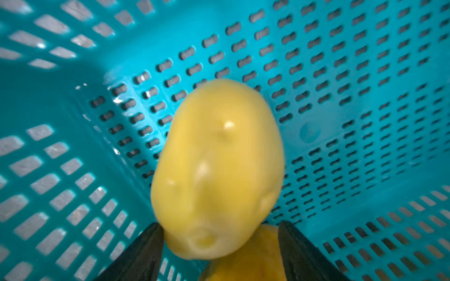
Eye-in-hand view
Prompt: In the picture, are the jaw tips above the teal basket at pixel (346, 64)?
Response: no

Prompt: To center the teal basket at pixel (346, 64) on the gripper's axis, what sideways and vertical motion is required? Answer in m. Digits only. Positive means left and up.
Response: (-0.083, 0.083)

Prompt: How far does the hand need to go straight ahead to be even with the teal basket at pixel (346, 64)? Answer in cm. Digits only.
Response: 5.4

